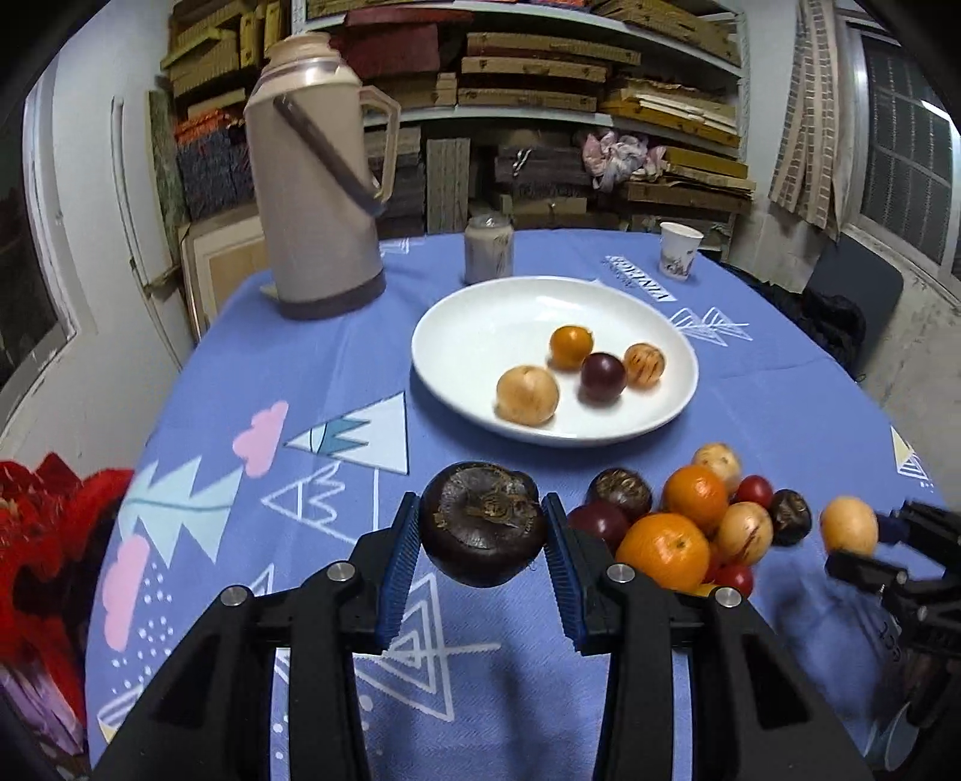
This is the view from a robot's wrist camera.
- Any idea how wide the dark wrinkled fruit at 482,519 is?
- 3.8 centimetres.
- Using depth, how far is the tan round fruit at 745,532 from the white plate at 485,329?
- 30.0 centimetres.
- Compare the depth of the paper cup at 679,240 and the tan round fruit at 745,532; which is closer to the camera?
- The tan round fruit.
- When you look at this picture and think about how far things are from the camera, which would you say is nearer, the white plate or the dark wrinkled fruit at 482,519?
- The dark wrinkled fruit.
